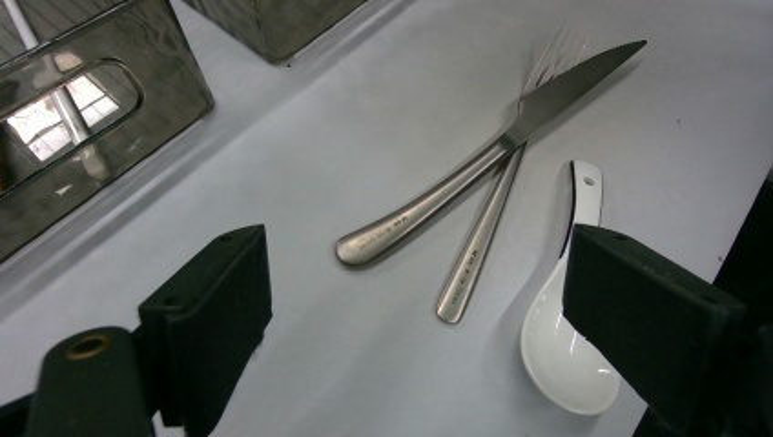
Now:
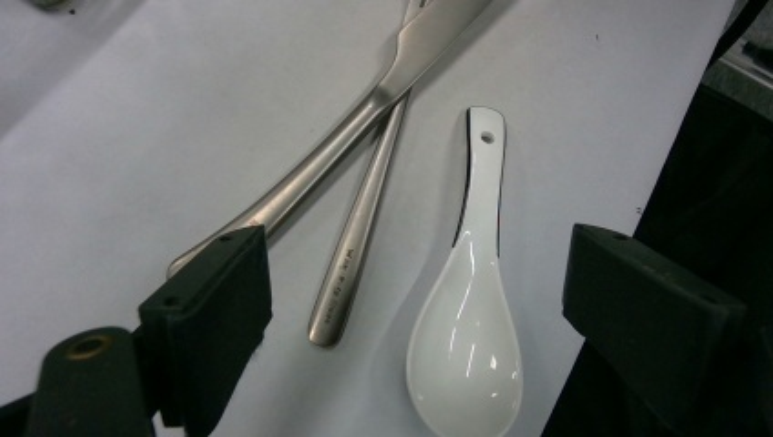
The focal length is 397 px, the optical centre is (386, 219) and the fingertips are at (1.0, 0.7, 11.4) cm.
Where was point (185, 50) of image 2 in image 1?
[361, 96]
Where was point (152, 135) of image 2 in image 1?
[332, 150]
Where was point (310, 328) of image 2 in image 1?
[438, 306]
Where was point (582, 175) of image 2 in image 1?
[668, 223]
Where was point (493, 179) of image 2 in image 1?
[593, 214]
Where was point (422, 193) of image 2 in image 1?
[532, 219]
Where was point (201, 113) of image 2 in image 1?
[368, 139]
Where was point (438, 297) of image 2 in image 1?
[545, 297]
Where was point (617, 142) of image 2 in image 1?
[698, 202]
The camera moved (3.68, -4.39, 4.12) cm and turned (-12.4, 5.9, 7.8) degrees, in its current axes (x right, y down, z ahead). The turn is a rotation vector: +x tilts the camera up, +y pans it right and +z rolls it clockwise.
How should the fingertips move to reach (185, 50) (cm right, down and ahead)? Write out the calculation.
Match in image 1: (361, 96)
Lens distortion: small
Corrected for the turn = (361, 96) rotated by (12.4, -5.9, -7.8) degrees = (290, -1)
Parallax in x = 290 - 185 = 105 px
Pixels from centre = 290 - 386 = -96 px
Depth = (focal length * move right - pixels from centre * move ahead) / parallax = (397 * 3.68 - (-96) * 4.12) / 105 = (1460.96 - (-395.52)) / 105 = 1856.48 / 105 = 17.7 cm
Right of the camera: about -9.1 cm
Down from the camera: about -7.6 cm
Offset = (right, down, depth) - fingertips = (-9.1, -7.6, 17.7) - (1.0, 0.7, 11.4) = (-10.1, -8.3, 6.3) cm
Between the fingers? no
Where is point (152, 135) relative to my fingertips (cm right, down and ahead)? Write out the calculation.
Match in image 1: (332, 150)
Lens distortion: small
Corrected for the turn = (332, 150) rotated by (12.4, -5.9, -7.8) degrees = (269, 66)
Parallax in x = 269 - 152 = 117 px
Pixels from centre = 269 - 386 = -117 px
Depth = (focal length * move right - pixels from centre * move ahead) / parallax = (397 * 3.68 - (-117) * 4.12) / 117 = (1460.96 - (-482.04)) / 117 = 1943 / 117 = 16.6 cm
Right of the camera = (x - centre x) * depth / focal length = (152 - 386) * 16.6 / 397 = -9.8 cm
Down from the camera = (y - centre y) * depth / focal length = (135 - 219) * 16.6 / 397 = -3.5 cm
Offset = (right, down, depth) - fingertips = (-9.8, -3.5, 16.6) - (1.0, 0.7, 11.4) = (-10.8, -4.2, 5.2) cm
Between the fingers? no
